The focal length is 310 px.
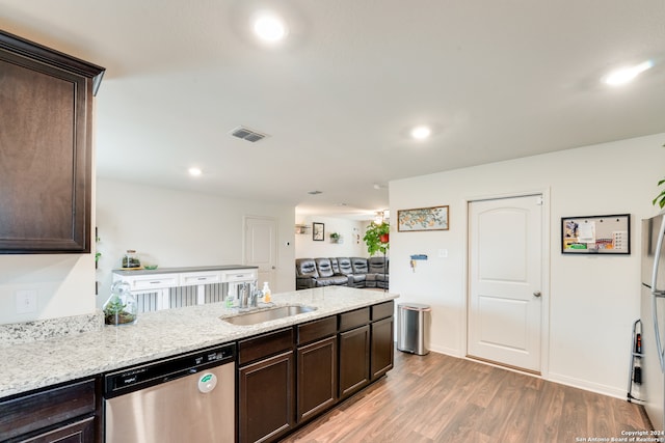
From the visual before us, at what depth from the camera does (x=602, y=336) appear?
2797 mm

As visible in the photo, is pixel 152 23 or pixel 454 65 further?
pixel 454 65

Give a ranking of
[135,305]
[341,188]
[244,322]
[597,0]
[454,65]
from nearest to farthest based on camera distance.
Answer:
[597,0], [454,65], [135,305], [244,322], [341,188]

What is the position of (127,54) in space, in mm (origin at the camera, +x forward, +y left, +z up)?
(1558, 1044, 851)

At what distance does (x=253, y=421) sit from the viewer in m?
1.89

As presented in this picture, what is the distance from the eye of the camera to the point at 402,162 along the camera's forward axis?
11.5 ft

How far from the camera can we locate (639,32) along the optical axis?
4.43 ft

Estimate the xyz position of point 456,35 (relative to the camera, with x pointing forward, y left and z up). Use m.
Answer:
(1.40, -0.57, 0.85)

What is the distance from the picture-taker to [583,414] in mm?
2473

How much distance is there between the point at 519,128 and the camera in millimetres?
2486

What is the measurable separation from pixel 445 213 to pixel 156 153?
339 centimetres

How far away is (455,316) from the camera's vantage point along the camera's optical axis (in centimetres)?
375

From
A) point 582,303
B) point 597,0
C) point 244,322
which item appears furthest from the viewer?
point 582,303

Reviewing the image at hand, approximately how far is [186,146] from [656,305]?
12.5 ft

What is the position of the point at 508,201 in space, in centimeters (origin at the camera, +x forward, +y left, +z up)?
(344, -198, 22)

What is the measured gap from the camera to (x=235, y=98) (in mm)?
2025

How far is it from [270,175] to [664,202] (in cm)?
374

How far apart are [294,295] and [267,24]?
2.40 m

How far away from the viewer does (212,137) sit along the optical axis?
108 inches

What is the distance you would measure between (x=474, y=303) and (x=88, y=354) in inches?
143

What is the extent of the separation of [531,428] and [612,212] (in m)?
2.00

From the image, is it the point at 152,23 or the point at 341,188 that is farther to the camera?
the point at 341,188

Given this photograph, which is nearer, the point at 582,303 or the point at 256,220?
the point at 582,303
